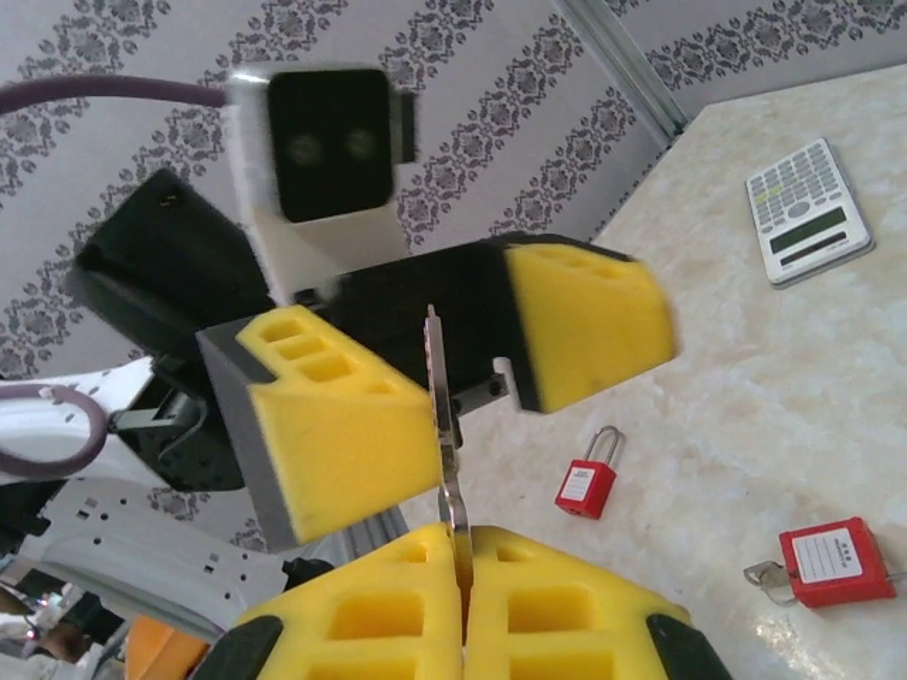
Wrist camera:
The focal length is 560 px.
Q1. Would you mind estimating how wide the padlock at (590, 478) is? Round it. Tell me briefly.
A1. A gripper closing on the padlock at (590, 478) needs an opening of about 4 cm.

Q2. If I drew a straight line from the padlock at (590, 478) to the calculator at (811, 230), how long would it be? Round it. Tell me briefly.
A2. The distance separating the padlock at (590, 478) and the calculator at (811, 230) is roughly 29 cm.

